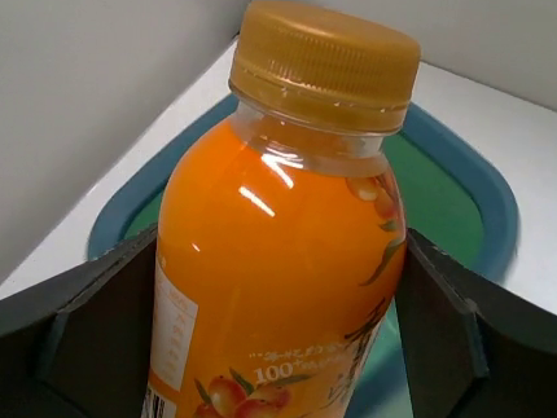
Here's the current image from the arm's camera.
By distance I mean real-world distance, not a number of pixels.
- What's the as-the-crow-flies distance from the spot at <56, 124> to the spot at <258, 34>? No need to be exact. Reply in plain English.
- About 26 in, straight-line.
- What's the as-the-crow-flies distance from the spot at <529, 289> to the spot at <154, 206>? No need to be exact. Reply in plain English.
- About 14 in, straight-line.
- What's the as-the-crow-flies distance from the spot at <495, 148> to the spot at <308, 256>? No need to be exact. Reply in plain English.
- About 20 in, straight-line.
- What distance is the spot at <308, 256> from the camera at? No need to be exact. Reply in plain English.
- Estimated at 4 in.
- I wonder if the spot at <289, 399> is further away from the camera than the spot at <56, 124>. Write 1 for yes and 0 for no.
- 0
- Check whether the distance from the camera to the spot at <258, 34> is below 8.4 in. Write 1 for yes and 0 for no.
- 1
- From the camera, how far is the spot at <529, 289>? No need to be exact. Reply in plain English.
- About 18 in from the camera.
